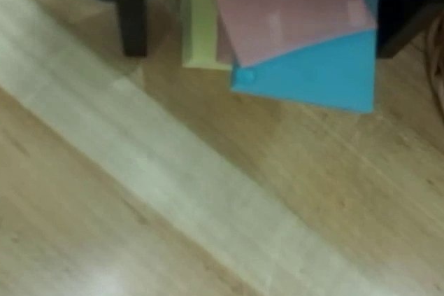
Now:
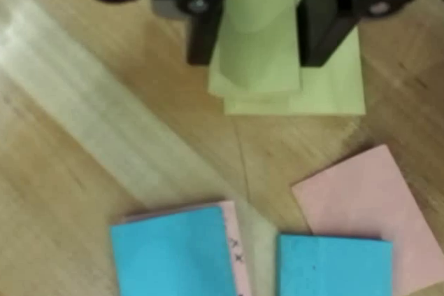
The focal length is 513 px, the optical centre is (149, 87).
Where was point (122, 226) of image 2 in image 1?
moved
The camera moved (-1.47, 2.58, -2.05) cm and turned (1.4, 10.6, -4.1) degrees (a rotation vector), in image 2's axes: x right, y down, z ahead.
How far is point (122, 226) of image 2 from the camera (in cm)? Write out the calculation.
In image 1: it moved, so can't triangulate
Estimated depth ≈ 18.2 cm
